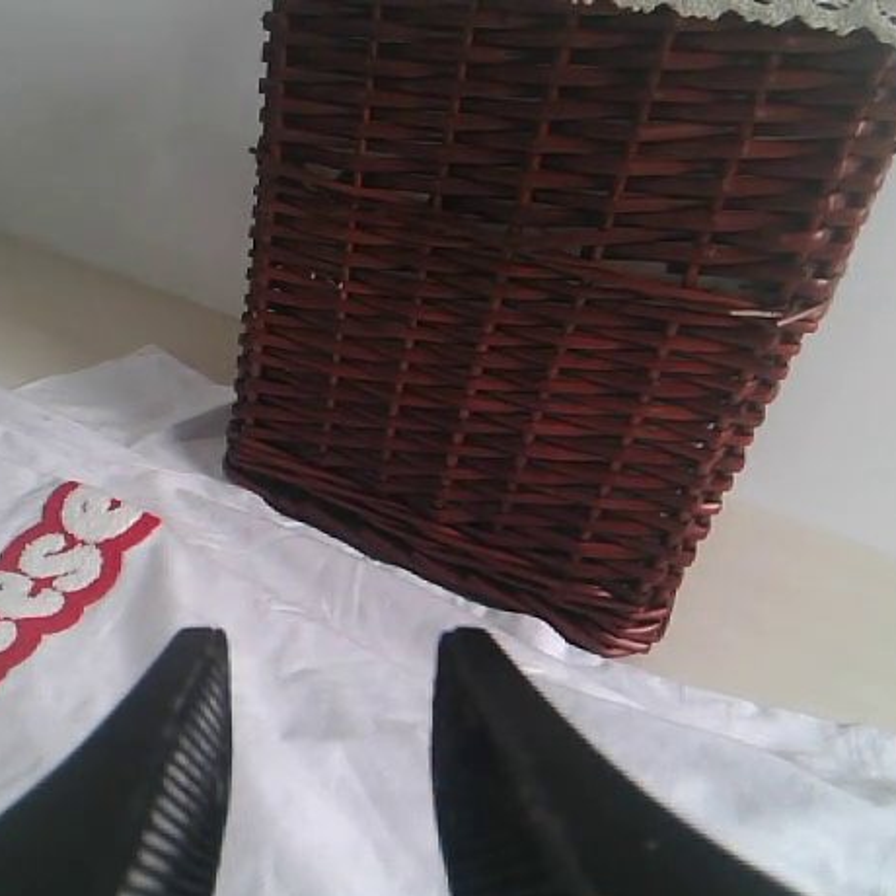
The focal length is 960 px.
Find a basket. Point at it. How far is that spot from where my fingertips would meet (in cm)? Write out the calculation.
Where the fingertips would meet: at (324, 683), depth ≈ 12.0 cm
Basket: at (556, 228), depth ≈ 42.6 cm
Ahead = object depth − fingertip depth = 42.6 − 12.0 = 30.6 cm
Right of the fingertips ≈ 10.1 cm
Down from the fingertips ≈ -12.0 cm
Straight-line distance = √(ahead² + right² + down²) = √(30.6² + 10.1² + (-12.0)²) = 34.4 cm
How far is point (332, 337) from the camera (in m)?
0.513
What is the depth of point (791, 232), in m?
0.385
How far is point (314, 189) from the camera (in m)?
0.484
